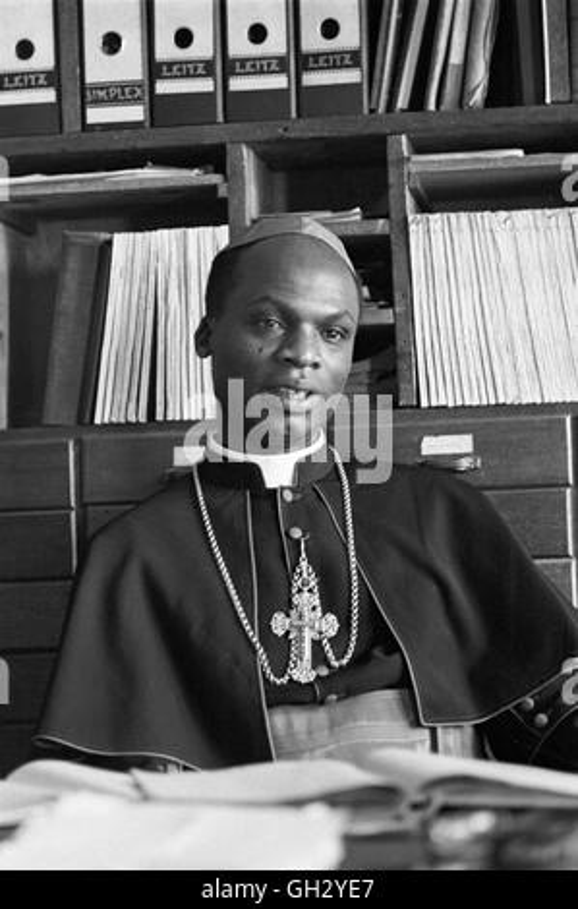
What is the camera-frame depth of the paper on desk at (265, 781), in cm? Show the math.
Edges: (137, 788), (386, 780)
True span parallel to the image plane: about 17.2 cm
Apparent span = sqrt((386 - 137)^2 + (788 - 780)^2) = 249 px
Focal length: about 1660 px
Distance = focal length * true span / apparent span = 1660 * 17.2 / 249 = 114.7 cm
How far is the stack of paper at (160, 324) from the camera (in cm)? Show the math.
Edges: (172, 228), (159, 422)
True span parallel to the image plane: about 33.2 cm
Apparent span = sqrt((172 - 159)^2 + (422 - 228)^2) = 194 px
Distance = focal length * true span / apparent span = 1660 * 33.2 / 194 = 284.1 cm
